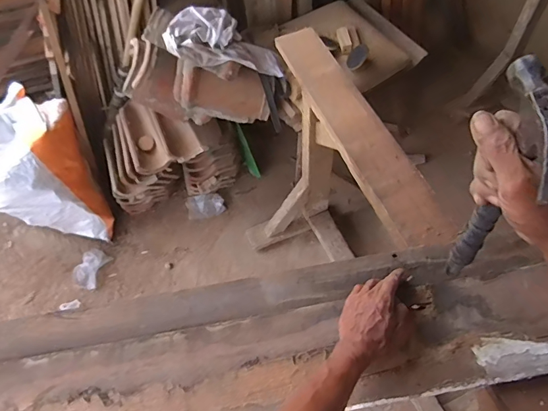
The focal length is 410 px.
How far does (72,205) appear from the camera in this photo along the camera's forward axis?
5.106 ft

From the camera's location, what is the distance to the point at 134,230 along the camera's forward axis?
1.768m

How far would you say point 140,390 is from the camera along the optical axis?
65.2cm

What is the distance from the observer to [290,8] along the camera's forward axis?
5.270ft

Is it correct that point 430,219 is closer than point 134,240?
Yes

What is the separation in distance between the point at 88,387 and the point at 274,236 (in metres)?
1.023

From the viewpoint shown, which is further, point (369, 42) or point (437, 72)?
point (437, 72)

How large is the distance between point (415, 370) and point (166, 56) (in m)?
1.156

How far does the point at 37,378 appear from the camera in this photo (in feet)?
2.187

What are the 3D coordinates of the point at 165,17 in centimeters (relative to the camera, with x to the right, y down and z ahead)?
(-32.0, -55.8, 125.2)

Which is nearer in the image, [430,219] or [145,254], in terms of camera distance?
[430,219]

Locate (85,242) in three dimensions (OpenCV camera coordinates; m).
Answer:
(-0.779, 0.153, 1.750)

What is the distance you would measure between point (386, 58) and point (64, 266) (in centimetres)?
148.2

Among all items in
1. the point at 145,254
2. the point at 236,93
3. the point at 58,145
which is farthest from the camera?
the point at 145,254

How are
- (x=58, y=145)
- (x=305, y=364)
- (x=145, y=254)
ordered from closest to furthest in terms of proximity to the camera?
(x=305, y=364) → (x=58, y=145) → (x=145, y=254)

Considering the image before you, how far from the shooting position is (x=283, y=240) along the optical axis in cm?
163.8

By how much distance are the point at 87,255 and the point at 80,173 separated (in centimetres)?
31.8

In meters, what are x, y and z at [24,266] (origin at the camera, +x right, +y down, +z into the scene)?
(-1.020, 0.251, 1.731)

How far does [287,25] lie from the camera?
1579mm

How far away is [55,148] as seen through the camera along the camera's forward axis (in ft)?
4.893

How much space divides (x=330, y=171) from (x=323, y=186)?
6.7cm

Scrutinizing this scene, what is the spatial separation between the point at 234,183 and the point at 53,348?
3.653 ft

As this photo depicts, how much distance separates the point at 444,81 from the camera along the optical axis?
1.848m
